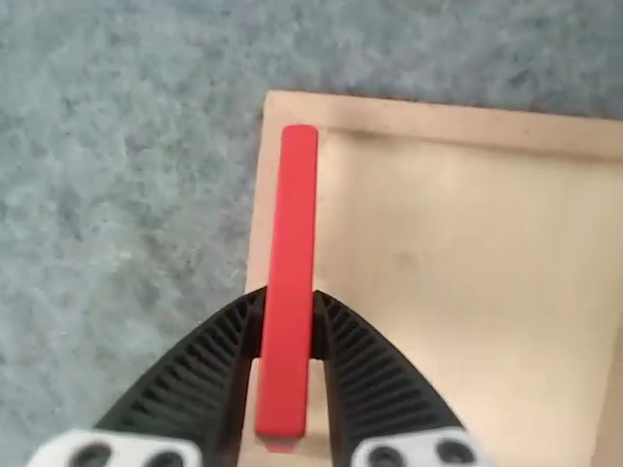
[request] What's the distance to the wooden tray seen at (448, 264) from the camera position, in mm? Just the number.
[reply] 136
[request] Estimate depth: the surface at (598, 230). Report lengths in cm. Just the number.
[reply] 12.6
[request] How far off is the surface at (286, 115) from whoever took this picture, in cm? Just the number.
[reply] 13.9
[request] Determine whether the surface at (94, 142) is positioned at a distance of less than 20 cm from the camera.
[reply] Yes.
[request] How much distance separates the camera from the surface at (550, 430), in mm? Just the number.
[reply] 134
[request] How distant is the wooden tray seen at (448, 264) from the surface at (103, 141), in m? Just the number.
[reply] 0.121
